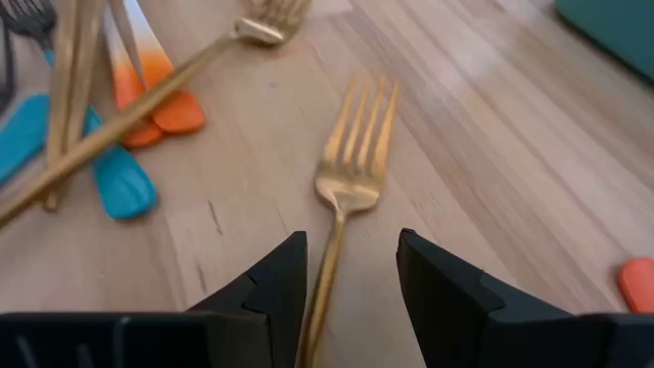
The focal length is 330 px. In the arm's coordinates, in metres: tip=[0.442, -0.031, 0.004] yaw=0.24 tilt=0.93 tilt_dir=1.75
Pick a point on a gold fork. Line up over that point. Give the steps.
Gold fork: pixel (347, 194)
Where the gripper would land: (352, 256)
Gap right in the picture ≈ -0.001 m
Gap up in the picture ≈ 0.025 m
Picture right, in the arm's axes = (cos(yaw), sin(yaw)) = (cos(0.24), sin(0.24)) = (0.971, 0.238)
Picture up, in the arm's axes = (-sin(yaw), cos(yaw)) = (-0.238, 0.971)
Move = gap right * picture right + gap up * picture up = -0.001 * (0.971, 0.238) + 0.025 * (-0.238, 0.971) = (-0.007, 0.024) m
Goal = tip + move = (0.442, -0.031) + (-0.007, 0.024) = (0.435, -0.007) m
Length of the move = sqrt((-0.007)^2 + 0.024^2) = 0.025 m
Lined up already (within 0.02 m)? 0.025 >= 0.02, so no
